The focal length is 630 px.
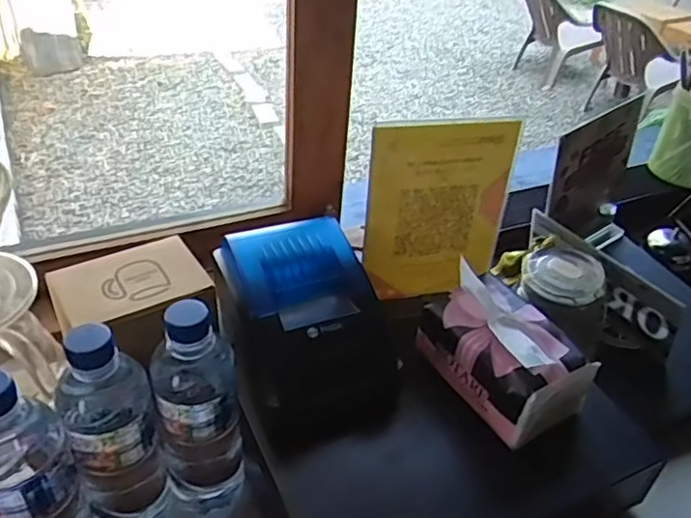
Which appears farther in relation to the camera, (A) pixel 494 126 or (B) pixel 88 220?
(B) pixel 88 220

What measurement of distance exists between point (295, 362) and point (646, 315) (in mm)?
412

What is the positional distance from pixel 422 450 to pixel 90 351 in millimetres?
285

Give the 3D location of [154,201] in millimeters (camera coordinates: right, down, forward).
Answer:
(-775, -234, 2612)

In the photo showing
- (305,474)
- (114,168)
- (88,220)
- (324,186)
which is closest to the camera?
(305,474)

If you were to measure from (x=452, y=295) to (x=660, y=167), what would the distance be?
0.585m

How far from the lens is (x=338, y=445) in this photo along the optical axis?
0.536 meters

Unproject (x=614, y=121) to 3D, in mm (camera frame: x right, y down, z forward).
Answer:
(303, -156, 697)

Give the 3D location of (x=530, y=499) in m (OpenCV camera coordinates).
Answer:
(0.163, 0.212, 0.548)

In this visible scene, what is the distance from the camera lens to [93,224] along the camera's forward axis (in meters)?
2.480

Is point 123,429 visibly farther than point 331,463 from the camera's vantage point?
No

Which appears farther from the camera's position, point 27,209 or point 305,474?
point 27,209

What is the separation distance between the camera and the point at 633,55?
8.409ft

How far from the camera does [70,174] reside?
273.1 cm

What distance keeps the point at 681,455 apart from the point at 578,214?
0.335 m

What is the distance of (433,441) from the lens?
555 millimetres

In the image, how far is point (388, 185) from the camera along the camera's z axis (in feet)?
1.918

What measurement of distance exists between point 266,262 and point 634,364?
466 mm

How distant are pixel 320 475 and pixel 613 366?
415mm

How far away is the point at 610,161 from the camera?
30.29 inches

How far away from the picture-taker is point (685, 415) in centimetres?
72.4

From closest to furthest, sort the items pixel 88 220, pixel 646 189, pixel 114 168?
1. pixel 646 189
2. pixel 88 220
3. pixel 114 168

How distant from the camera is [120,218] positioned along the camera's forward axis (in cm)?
251.6
